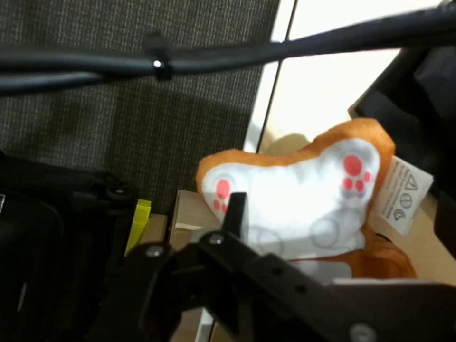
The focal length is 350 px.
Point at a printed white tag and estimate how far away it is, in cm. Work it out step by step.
Location: (402, 193)
Endpoints: (389, 224), (414, 166)
Size in the image = sqrt((414 - 389)^2 + (224 - 166)^2) = 63 px
Actual size ≈ 3.1 cm
Distance = focal length * actual size / size in the image = 350 * 3.1 / 63 = 17.2 cm
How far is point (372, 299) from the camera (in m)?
0.090
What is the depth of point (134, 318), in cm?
8.1
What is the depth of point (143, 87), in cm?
82.1
